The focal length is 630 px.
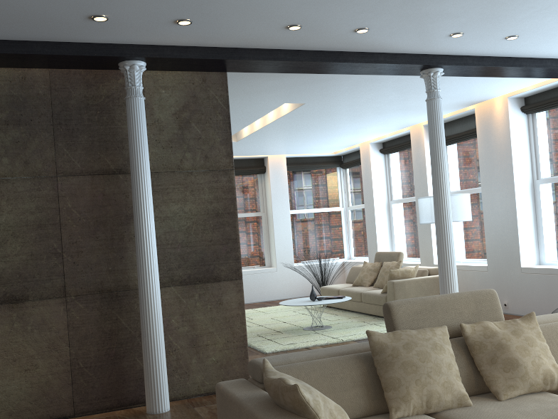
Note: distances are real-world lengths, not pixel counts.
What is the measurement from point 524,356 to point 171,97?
3635 mm

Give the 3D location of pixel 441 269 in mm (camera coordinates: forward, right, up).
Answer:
(6225, 1611, -592)

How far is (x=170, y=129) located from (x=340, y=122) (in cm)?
445

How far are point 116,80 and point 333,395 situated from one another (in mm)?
3462

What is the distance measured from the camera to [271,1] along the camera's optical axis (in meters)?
4.40

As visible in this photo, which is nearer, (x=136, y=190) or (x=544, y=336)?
(x=544, y=336)

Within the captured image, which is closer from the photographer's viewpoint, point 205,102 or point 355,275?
point 205,102

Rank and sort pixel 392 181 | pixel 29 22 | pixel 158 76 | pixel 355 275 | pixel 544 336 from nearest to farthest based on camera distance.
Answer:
pixel 544 336
pixel 29 22
pixel 158 76
pixel 355 275
pixel 392 181

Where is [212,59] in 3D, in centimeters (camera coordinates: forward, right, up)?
(534, -56, 126)

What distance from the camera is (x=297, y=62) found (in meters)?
5.66

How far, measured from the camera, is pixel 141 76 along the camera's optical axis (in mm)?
5273

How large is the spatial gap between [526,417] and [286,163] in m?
10.7

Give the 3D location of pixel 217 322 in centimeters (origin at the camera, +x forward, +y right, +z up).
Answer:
(565, -56, -102)

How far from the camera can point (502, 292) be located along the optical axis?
895 centimetres

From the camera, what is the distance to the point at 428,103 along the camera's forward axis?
6.30m

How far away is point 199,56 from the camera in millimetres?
5297

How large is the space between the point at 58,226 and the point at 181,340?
1.43 metres

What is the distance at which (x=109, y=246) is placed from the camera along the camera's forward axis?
5359 millimetres

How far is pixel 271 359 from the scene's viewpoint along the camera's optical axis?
3.47 m

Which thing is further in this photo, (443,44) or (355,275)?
(355,275)

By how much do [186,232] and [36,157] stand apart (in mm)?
1391

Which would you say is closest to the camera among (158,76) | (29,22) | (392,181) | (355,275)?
(29,22)

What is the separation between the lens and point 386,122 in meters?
9.98
